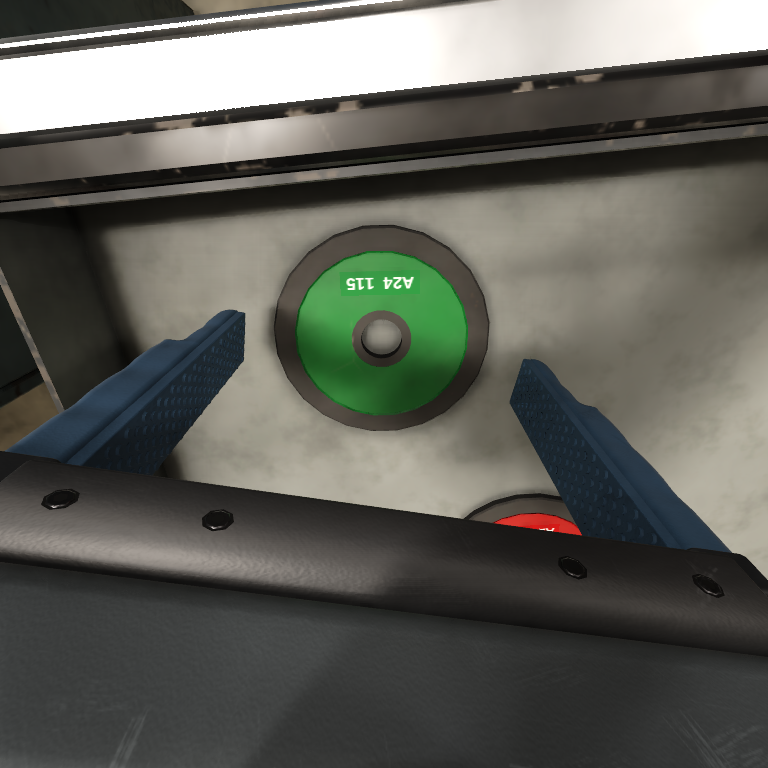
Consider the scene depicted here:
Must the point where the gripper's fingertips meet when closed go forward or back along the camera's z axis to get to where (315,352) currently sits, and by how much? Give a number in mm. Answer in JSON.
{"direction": "forward", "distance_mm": 30}

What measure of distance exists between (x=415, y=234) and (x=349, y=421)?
4.30 inches

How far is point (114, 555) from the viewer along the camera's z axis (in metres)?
0.061

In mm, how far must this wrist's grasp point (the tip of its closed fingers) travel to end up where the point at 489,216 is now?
87

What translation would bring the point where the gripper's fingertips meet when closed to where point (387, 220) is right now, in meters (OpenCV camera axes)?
(0.002, -0.068, 0.008)

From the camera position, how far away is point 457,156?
0.156 m

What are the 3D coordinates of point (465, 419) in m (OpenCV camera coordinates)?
(0.048, 0.021, 0.262)

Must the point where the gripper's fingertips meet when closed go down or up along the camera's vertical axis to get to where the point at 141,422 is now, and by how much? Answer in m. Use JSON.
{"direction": "down", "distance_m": 0.022}

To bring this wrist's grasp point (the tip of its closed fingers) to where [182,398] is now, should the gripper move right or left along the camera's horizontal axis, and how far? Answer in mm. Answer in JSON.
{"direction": "left", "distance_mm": 63}

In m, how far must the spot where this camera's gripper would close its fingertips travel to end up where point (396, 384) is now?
0.040

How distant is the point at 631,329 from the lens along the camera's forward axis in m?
0.238

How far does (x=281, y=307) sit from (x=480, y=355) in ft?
0.356

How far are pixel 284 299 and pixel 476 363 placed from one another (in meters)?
0.107

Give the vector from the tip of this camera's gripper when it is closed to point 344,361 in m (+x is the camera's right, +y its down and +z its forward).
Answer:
(-0.021, -0.001, 0.032)

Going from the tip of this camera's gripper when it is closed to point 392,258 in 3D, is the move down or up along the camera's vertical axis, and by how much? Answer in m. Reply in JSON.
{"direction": "up", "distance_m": 0.050}

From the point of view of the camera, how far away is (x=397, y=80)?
144 mm

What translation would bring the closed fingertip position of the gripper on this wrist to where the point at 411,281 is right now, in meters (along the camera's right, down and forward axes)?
(0.014, -0.040, 0.013)

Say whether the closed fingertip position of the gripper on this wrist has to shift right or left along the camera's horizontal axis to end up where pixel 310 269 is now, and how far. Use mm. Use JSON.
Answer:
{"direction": "left", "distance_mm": 36}

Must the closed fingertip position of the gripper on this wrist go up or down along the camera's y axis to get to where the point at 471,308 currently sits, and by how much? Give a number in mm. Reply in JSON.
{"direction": "up", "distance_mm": 27}

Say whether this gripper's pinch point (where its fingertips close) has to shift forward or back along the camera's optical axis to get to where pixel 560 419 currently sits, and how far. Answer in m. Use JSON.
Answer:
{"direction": "back", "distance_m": 0.048}
